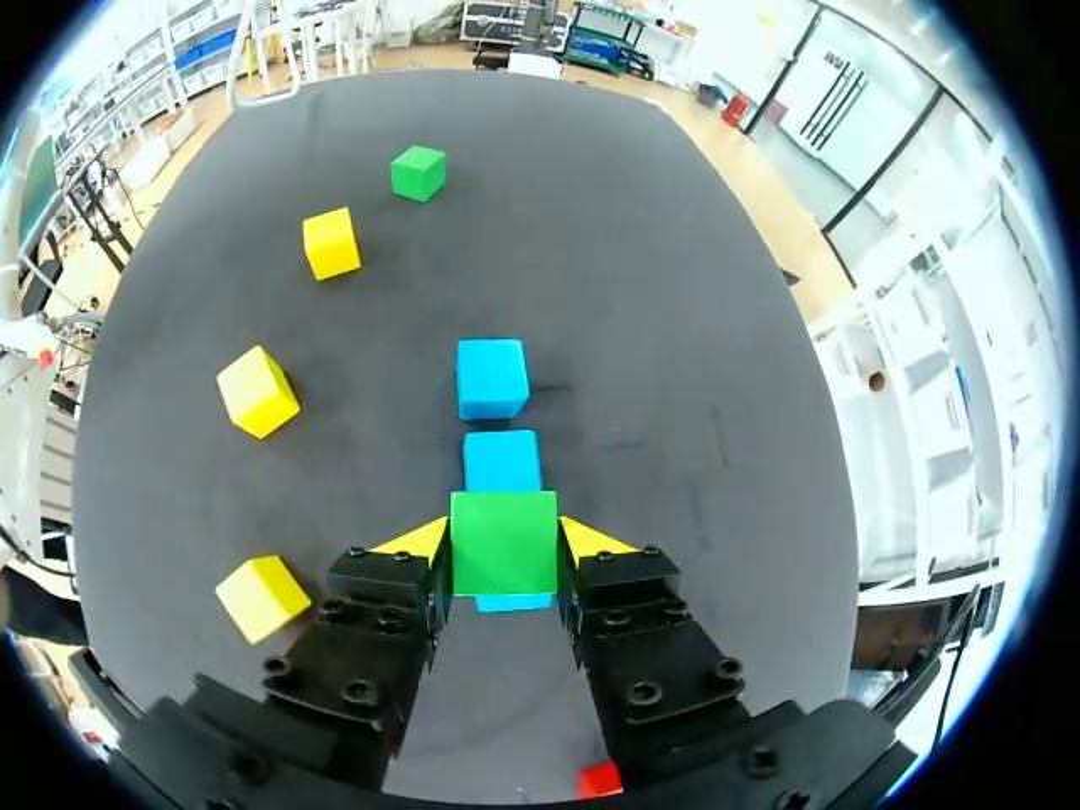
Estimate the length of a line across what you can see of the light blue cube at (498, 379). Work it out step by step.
Physical size ≈ 3.0 cm
Edges: (458, 379), (527, 379)
Apparent size = 527 - 458 = 69 px
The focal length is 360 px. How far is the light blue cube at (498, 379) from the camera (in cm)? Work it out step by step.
Depth = focal length × physical size / apparent size = 360 × 3.0 / 69 = 15.7 cm
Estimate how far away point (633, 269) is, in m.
0.23
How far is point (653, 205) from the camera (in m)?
0.27
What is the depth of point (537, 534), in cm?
8.9
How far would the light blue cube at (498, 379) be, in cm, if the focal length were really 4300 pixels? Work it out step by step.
Depth = focal length × physical size / apparent size = 4300 × 3.0 / 69 = 187.0 cm
